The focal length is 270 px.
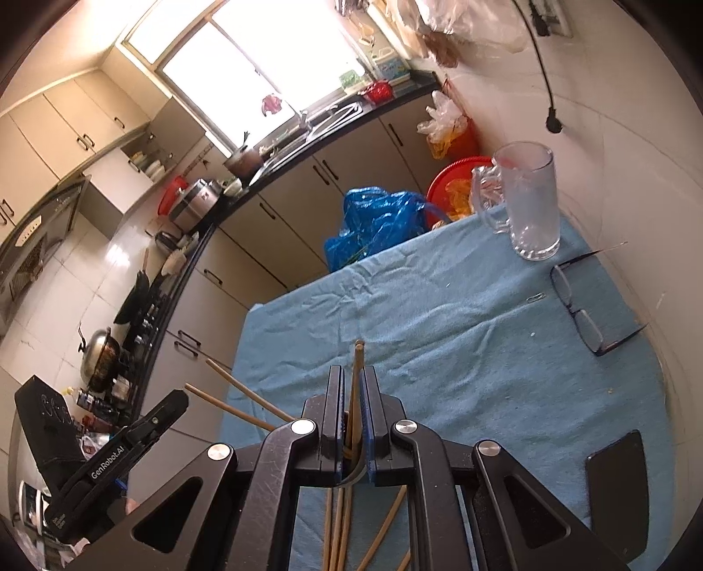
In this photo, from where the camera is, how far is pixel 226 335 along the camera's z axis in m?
1.271

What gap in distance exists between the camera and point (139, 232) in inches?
55.56

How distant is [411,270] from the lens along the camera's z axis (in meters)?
0.433

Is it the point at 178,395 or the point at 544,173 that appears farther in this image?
the point at 544,173

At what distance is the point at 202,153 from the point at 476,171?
195.4cm

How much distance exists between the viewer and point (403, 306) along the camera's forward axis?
40.3 centimetres

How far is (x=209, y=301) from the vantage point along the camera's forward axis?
1.235m

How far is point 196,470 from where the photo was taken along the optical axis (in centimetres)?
5.5

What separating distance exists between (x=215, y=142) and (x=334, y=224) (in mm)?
1103

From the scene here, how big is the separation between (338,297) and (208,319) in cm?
96.7

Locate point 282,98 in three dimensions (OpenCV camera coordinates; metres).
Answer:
(-0.367, -1.177, 1.187)

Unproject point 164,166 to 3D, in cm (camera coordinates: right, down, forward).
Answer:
(-138.9, -105.1, 151.7)

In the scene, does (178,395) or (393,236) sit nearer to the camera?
(178,395)

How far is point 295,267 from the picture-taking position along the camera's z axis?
172.7 centimetres

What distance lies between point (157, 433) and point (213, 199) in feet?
5.200

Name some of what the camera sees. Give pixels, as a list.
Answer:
- dark phone (617, 488)
- glass mug (529, 202)
- single wooden chopstick (358, 378)

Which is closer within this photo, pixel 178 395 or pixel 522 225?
pixel 178 395

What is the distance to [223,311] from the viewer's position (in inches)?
51.23
